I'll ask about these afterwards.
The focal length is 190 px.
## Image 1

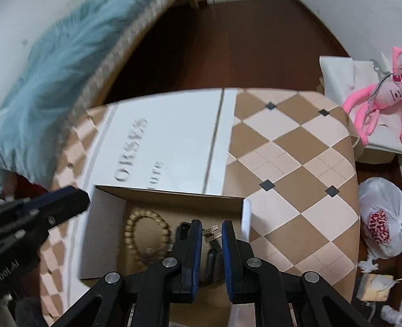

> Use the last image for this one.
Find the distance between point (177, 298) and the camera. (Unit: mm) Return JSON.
{"value_mm": 62}
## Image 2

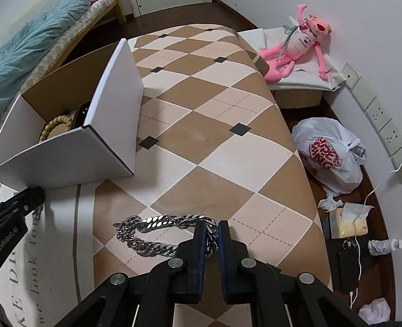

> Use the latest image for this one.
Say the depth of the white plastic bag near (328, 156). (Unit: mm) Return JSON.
{"value_mm": 432}
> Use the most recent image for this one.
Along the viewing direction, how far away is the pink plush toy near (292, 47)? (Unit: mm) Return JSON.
{"value_mm": 564}
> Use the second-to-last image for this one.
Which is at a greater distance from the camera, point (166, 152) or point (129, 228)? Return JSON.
{"value": "point (166, 152)"}
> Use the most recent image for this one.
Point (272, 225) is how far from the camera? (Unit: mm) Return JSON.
{"value_mm": 123}
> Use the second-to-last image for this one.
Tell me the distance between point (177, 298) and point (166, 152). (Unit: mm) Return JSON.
{"value_mm": 226}
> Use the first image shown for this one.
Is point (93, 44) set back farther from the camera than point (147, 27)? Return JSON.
{"value": false}
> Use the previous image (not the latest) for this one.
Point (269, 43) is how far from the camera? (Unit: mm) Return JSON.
{"value_mm": 989}
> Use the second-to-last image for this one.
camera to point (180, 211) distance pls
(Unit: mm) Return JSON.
{"value_mm": 227}
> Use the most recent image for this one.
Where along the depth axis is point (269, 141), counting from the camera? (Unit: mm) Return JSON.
{"value_mm": 155}
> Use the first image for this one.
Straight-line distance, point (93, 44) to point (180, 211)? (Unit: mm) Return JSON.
{"value_mm": 611}
